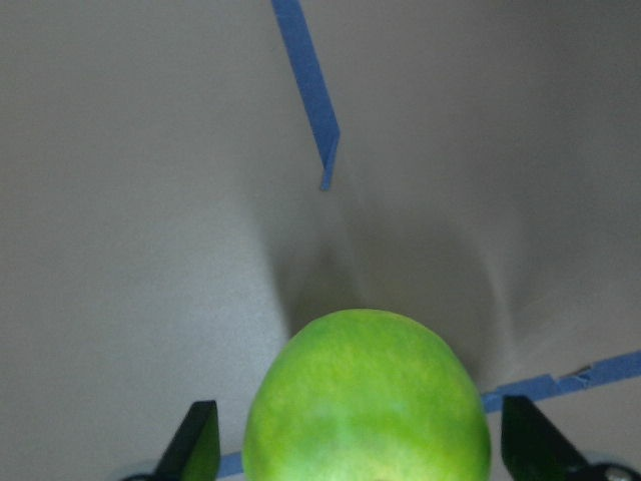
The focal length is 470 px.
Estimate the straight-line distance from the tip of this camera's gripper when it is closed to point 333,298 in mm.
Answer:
43

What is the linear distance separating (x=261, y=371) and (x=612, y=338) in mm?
137

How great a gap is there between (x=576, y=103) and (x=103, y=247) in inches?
7.46

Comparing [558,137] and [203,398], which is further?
[203,398]

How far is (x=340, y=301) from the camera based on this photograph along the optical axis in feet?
0.605

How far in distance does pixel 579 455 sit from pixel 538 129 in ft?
0.354

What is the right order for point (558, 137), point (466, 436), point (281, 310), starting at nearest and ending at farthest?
point (466, 436)
point (558, 137)
point (281, 310)

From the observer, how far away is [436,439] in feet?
0.398

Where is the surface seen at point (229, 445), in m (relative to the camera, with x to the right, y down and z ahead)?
(-0.040, 0.088, 0.200)

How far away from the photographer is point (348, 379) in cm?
12.8

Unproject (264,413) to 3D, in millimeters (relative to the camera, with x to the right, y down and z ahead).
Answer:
(-17, 50, 135)

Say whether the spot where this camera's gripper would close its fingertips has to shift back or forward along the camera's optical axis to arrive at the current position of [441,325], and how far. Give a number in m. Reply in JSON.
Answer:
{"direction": "forward", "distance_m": 0.021}

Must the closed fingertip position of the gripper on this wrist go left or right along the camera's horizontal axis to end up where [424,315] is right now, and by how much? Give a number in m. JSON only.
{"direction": "right", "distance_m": 0.028}

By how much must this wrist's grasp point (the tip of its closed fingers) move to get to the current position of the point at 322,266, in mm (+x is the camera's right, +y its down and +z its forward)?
(-12, -48, 23)

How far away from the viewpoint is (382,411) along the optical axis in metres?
0.122

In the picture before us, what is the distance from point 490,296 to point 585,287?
3.4 cm

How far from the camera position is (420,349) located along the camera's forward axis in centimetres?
13.6

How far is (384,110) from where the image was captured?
0.172 m

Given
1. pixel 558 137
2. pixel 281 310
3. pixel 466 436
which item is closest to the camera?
pixel 466 436

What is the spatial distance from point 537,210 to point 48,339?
0.208 metres

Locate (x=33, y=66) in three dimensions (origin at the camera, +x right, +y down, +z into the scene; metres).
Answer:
(-0.115, -0.069, 0.185)

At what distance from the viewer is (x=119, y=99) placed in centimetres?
18.3

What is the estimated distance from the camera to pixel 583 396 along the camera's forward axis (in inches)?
7.06

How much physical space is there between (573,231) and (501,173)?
0.034 meters

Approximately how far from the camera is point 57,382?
20.5 centimetres

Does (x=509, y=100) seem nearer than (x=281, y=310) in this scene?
Yes

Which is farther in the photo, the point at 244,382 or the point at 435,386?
the point at 244,382
